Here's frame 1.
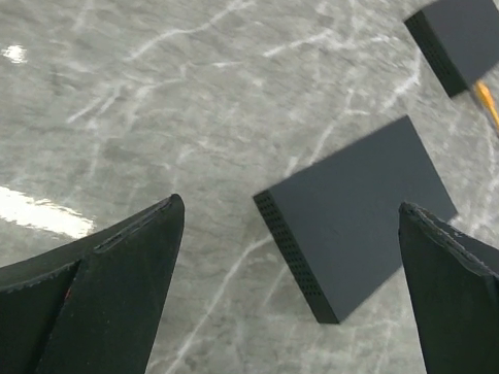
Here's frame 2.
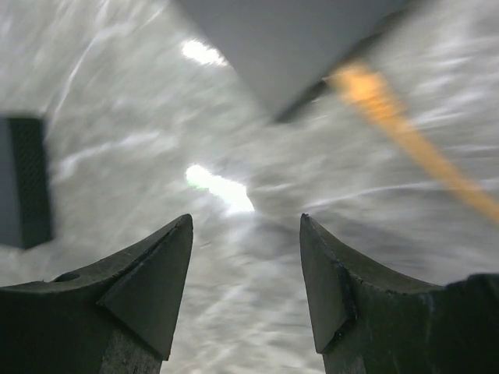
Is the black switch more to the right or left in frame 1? right
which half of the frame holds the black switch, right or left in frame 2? left
